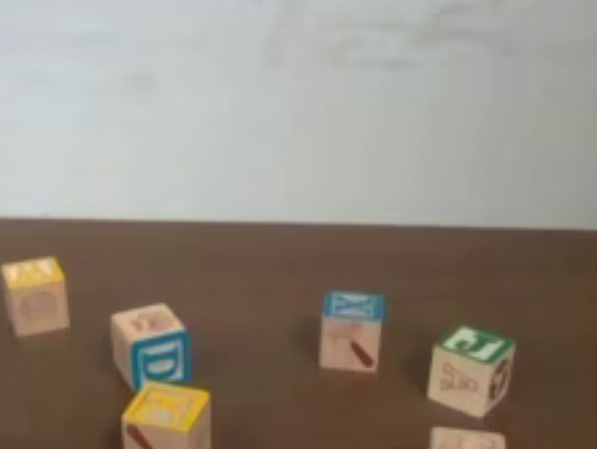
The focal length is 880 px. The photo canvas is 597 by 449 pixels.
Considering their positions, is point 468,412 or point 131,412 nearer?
point 131,412

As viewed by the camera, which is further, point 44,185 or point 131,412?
point 44,185

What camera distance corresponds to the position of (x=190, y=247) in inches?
23.44

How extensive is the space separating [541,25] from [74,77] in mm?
307

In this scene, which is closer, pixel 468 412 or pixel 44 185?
pixel 468 412

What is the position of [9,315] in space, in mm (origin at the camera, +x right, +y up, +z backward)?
(-164, -51, -487)

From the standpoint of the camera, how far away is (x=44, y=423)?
40.6 centimetres

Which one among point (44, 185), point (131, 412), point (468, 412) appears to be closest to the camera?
point (131, 412)

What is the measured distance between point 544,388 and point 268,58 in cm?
28.0

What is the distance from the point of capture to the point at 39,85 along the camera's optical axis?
0.592 metres

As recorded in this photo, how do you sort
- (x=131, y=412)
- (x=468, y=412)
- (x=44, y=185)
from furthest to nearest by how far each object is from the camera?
(x=44, y=185) > (x=468, y=412) > (x=131, y=412)

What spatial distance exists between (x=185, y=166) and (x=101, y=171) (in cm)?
5.9

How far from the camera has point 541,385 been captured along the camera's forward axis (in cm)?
45.4

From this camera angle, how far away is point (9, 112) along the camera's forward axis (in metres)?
0.599

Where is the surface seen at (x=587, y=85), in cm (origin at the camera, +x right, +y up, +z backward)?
(19.2, 9.1, -60.6)

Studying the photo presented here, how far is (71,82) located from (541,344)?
1.130 feet

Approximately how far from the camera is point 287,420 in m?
0.416

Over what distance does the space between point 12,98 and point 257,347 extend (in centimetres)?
25.7

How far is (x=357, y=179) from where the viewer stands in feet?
2.059

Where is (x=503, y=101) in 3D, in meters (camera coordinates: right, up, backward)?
(0.137, 0.081, -0.608)

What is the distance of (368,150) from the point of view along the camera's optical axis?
0.619m

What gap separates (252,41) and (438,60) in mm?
123

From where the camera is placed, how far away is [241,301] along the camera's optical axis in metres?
0.527
